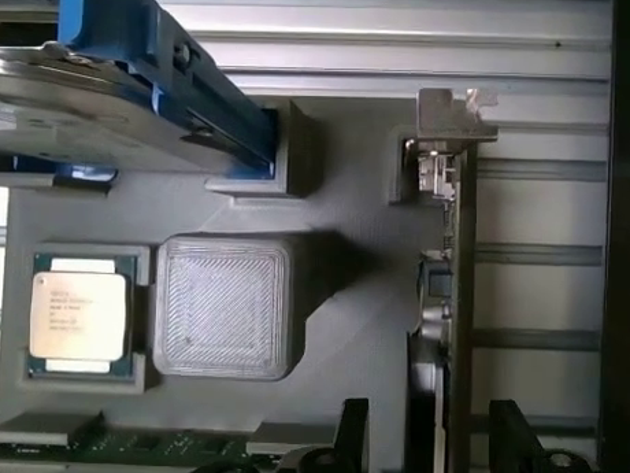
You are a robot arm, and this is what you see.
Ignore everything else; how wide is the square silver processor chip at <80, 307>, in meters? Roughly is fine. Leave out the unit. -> 0.04
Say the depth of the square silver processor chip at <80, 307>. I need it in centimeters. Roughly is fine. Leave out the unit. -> 23
